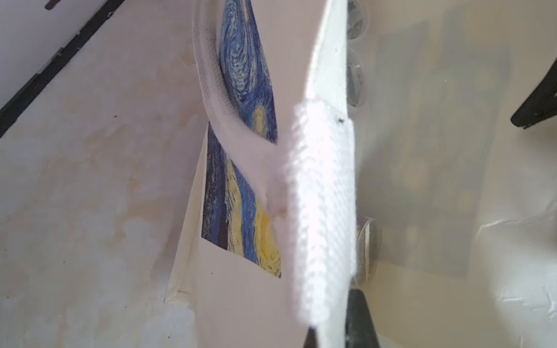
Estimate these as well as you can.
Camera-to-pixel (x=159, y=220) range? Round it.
38 centimetres
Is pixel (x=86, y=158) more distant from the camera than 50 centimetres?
No
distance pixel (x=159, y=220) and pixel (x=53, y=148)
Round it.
15 centimetres
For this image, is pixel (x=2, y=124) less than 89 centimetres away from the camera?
Yes
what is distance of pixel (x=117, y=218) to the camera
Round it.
39 centimetres
